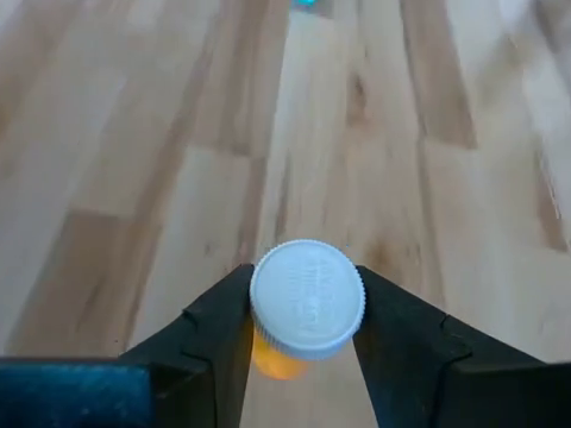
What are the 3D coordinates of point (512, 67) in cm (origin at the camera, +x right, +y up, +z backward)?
(17.8, 11.6, -30.8)

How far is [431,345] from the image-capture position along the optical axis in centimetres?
6.5

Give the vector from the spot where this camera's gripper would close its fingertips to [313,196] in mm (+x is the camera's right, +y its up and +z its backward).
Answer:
(8, 29, -95)

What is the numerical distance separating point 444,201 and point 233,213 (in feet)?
0.40

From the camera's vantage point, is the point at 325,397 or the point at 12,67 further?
the point at 12,67

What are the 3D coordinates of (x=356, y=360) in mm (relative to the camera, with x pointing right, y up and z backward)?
(30, -63, -166)

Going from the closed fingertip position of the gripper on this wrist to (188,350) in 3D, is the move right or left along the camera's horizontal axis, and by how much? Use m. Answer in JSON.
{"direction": "left", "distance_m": 0.022}

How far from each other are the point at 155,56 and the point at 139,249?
13.0cm

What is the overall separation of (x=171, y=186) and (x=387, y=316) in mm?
139

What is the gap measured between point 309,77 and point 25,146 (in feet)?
0.55

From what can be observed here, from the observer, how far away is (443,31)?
1.032ft

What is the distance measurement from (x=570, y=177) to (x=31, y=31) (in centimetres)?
34.9

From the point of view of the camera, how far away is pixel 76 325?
0.489 ft

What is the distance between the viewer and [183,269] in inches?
6.69

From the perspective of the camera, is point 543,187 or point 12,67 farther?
point 543,187

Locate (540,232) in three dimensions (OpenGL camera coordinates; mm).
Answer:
(147, -11, -225)

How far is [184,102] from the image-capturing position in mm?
219

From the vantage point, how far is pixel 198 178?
195 mm

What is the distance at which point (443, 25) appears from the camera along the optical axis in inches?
12.59

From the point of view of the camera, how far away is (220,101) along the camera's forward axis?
22.6cm

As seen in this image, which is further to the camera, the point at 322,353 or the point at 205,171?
the point at 205,171

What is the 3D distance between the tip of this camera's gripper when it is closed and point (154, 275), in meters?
0.09

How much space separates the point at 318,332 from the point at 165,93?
182 millimetres

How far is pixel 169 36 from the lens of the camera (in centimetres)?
24.6

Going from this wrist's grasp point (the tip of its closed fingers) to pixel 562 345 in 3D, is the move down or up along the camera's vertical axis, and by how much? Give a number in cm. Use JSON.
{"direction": "down", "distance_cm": 4.4}

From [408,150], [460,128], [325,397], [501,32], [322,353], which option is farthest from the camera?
[501,32]

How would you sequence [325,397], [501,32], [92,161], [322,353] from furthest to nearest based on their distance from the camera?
[501,32], [92,161], [325,397], [322,353]
